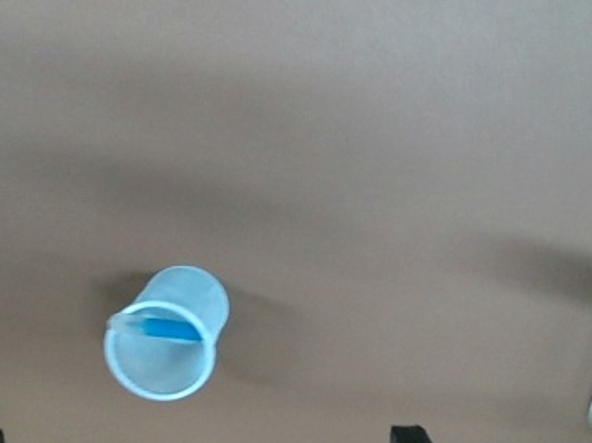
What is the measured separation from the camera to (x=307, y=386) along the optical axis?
0.64 metres

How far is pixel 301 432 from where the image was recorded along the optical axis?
2.149 ft

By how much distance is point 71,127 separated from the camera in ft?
1.90

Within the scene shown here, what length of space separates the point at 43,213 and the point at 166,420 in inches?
9.55

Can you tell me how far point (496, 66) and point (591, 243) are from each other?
177 millimetres

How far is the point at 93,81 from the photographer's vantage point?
22.27 inches

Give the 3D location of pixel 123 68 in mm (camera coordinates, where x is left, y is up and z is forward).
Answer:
(152, 135, 562)

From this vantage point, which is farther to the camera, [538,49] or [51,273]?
[51,273]

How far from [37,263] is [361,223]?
312 millimetres

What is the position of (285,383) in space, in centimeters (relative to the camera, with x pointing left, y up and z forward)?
(1.1, -15.7, 64.1)

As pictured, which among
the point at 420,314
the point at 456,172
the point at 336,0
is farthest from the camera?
the point at 420,314

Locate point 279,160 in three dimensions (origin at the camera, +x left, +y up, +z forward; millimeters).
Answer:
(16, 54, 580)

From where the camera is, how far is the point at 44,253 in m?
0.61

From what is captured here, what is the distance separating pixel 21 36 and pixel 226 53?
0.19m

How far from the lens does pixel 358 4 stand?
54.1cm

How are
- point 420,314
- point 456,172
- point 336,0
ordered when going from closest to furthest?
point 336,0 < point 456,172 < point 420,314

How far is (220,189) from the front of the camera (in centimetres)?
58.9

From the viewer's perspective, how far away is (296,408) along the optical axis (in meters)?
0.65

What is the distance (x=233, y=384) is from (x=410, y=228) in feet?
0.76

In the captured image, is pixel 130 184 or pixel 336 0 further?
pixel 130 184

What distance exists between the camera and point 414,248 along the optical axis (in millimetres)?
598

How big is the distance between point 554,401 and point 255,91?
40.0 centimetres

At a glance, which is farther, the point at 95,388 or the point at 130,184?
the point at 95,388
